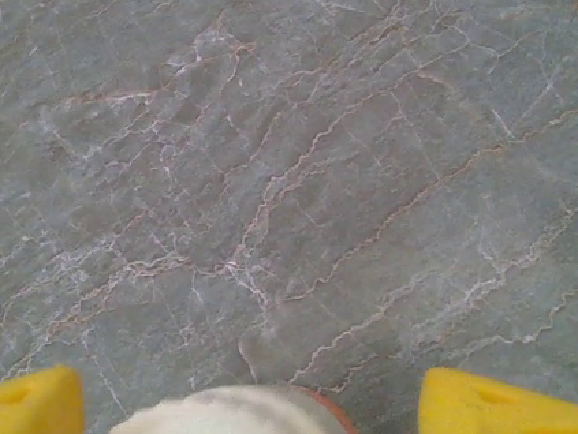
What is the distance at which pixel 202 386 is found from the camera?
159mm

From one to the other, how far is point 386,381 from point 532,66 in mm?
107

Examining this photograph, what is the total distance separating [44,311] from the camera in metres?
0.17

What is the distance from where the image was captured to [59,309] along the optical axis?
0.17m

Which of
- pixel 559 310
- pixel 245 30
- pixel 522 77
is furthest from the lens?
pixel 245 30

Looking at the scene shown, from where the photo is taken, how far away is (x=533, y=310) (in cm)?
15.1

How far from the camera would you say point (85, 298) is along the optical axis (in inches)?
6.83

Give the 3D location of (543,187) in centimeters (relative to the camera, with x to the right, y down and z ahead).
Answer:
(7.4, -0.9, 16.0)

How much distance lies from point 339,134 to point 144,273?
7.8cm

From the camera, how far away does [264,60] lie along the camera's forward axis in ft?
0.62

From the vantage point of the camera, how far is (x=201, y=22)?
0.648 feet

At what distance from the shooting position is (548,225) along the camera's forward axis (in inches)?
6.17

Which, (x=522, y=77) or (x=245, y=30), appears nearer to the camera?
(x=522, y=77)

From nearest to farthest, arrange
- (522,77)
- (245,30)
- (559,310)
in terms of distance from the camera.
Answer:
(559,310), (522,77), (245,30)

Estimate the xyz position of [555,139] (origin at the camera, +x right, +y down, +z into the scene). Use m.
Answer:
(0.079, -0.023, 0.163)

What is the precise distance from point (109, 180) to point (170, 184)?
23 mm

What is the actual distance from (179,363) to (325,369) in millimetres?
44

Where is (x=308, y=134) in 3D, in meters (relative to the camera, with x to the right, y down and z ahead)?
(0.006, -0.027, 0.177)

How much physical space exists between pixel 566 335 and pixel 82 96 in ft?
0.58

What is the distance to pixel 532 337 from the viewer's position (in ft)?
0.49

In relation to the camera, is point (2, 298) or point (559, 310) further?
point (2, 298)

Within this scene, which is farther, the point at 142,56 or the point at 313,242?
the point at 142,56

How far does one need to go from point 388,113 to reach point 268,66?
0.05 metres
